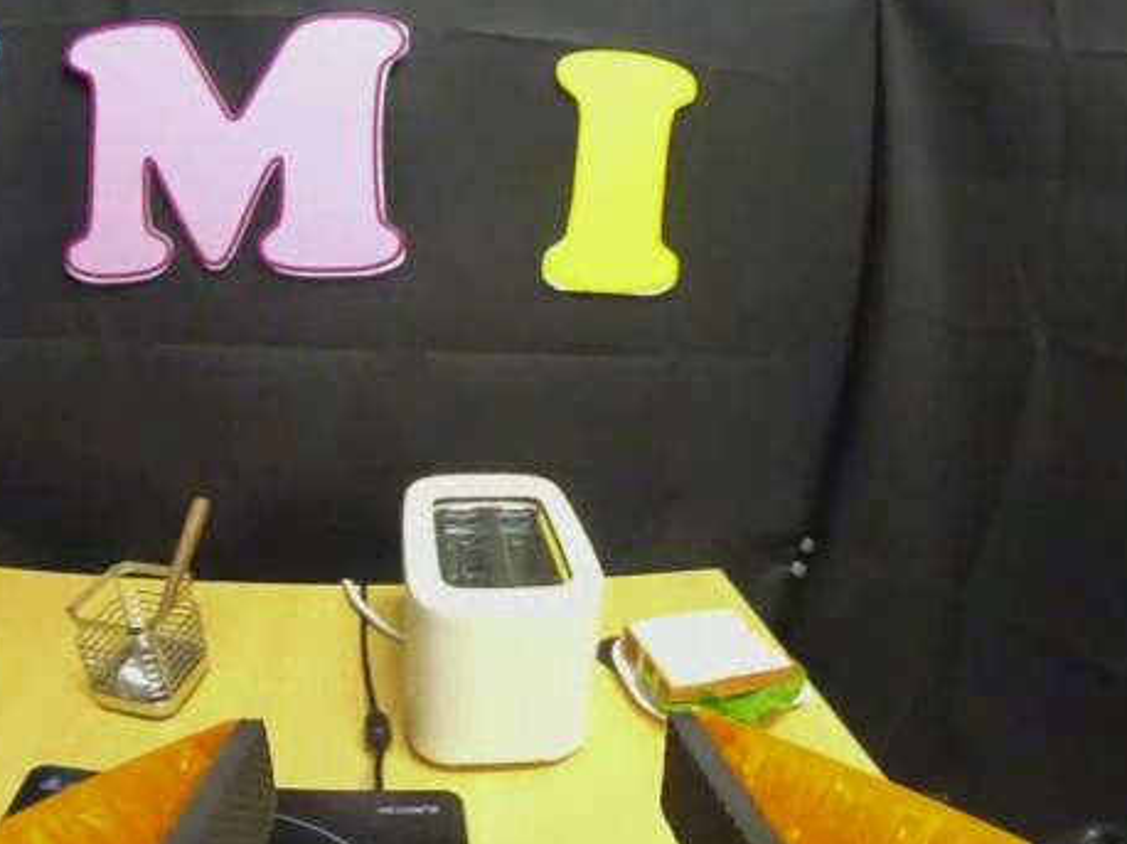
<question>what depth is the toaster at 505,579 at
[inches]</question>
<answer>Depth: 20.4in.</answer>
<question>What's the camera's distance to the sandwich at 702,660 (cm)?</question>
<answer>Roughly 56.2cm from the viewpoint.</answer>
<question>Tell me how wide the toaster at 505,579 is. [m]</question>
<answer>It measures about 0.125m.</answer>
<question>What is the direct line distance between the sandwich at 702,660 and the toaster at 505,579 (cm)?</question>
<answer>It comes to 19.1cm.</answer>
